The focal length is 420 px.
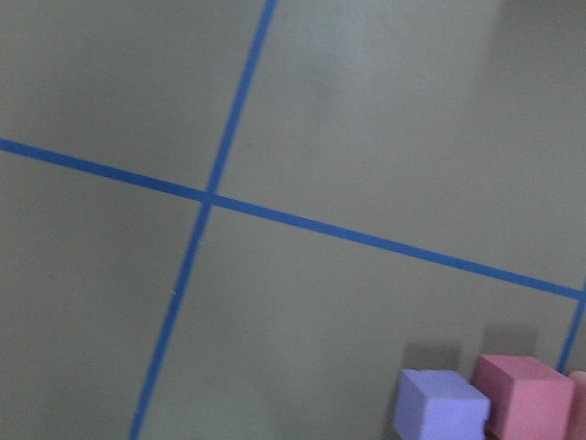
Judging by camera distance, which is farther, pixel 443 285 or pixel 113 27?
pixel 443 285

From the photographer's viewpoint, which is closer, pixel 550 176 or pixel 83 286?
pixel 83 286

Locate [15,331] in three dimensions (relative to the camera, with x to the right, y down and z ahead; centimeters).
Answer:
(-24.5, 9.9, 37.5)

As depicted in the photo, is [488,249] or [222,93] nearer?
[222,93]

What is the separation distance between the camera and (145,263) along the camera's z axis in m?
0.384

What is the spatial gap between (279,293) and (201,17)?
25.7 centimetres

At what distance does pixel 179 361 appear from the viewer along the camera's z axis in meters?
0.390

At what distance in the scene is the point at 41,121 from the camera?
36.6 cm

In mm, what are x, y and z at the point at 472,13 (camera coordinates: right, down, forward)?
(173, -198, 407)

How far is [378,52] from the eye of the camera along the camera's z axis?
394mm

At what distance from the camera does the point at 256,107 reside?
0.384 m

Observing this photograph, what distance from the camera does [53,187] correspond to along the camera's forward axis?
0.372 m

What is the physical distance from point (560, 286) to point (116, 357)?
17.09 inches

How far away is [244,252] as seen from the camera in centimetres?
38.5

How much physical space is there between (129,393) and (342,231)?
0.247 meters

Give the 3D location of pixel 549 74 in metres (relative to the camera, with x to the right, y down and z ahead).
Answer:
(0.252, -0.142, 0.413)

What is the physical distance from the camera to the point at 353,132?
0.393 metres

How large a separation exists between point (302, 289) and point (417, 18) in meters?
0.277

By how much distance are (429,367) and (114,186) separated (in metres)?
0.343

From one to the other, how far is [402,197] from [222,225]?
6.67 inches

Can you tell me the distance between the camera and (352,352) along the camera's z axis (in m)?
0.399
